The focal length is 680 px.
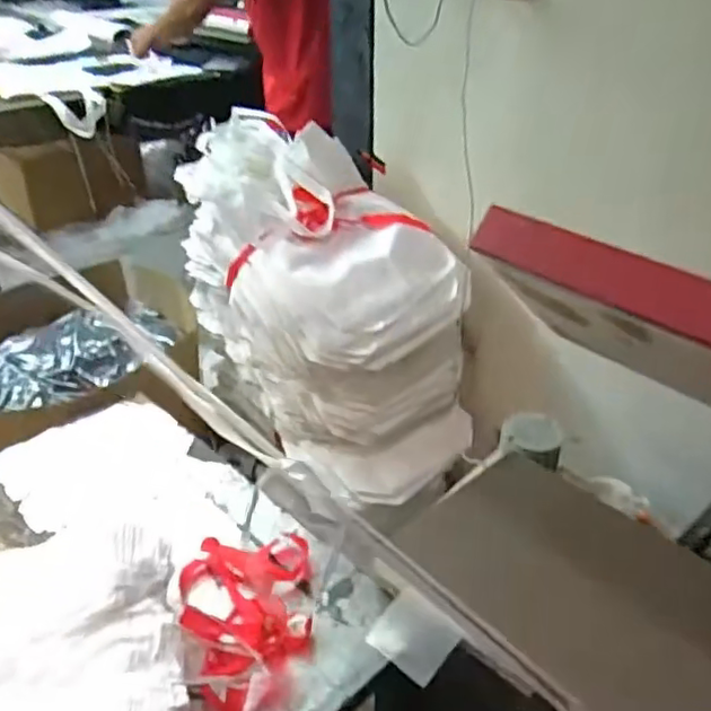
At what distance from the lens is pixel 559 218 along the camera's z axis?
1.158 meters

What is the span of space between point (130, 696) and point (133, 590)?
12.3 cm

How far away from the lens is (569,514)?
0.967m

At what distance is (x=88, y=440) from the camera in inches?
47.51

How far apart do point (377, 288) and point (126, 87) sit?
1.583 m

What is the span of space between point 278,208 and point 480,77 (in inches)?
16.86

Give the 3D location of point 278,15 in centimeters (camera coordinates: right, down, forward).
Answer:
(-22.8, -100.3, 201.4)

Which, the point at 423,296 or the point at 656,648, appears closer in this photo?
the point at 656,648

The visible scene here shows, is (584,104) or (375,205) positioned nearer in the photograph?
(584,104)

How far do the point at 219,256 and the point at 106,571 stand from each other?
0.661m

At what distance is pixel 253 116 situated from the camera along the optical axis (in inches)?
55.88

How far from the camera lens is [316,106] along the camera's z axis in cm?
206.3

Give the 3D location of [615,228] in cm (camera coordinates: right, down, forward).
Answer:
(42.0, -20.5, 110.3)

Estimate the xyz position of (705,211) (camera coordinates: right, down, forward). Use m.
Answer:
(0.514, -0.211, 1.001)

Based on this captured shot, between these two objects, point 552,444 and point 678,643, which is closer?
point 678,643

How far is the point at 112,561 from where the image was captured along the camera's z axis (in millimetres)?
813

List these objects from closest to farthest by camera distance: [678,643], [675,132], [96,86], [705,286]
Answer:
[705,286], [678,643], [675,132], [96,86]

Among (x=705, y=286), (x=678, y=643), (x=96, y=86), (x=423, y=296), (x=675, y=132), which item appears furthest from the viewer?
(x=96, y=86)

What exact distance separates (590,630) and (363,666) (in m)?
0.312

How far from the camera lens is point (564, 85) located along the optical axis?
1.106 meters

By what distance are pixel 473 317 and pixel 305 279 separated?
386 millimetres

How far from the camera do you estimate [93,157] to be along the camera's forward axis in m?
2.255

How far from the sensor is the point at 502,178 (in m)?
1.178
